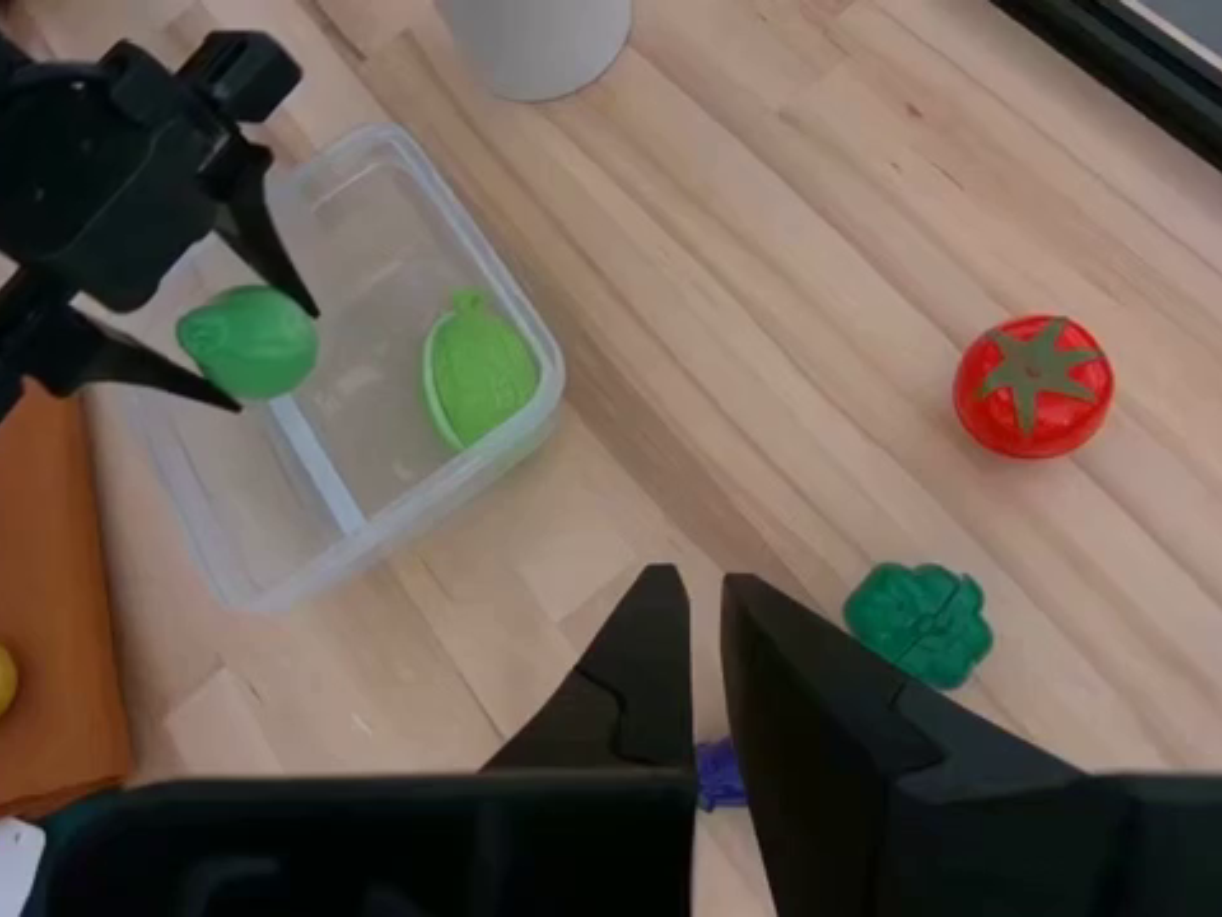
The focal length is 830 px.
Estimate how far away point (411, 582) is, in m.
0.378
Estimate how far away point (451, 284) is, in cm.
41.0
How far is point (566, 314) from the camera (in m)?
0.396
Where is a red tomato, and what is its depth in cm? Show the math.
Pixel: (1037, 373)
Edge pixels: (1034, 317), (1034, 457)
Span in the image = 457 - 317 = 140 px
Actual span ~ 5.2 cm
Depth = focal length * actual span / span in the image = 830 * 5.2 / 140 = 30.8 cm
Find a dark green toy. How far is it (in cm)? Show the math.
Pixel: (912, 612)
Edge pixels: (866, 577), (984, 656)
Span in the image = sqrt((984 - 866)**2 + (656 - 577)**2) = 142 px
Actual span ~ 4.7 cm
Depth = focal length * actual span / span in the image = 830 * 4.7 / 142 = 27.5 cm
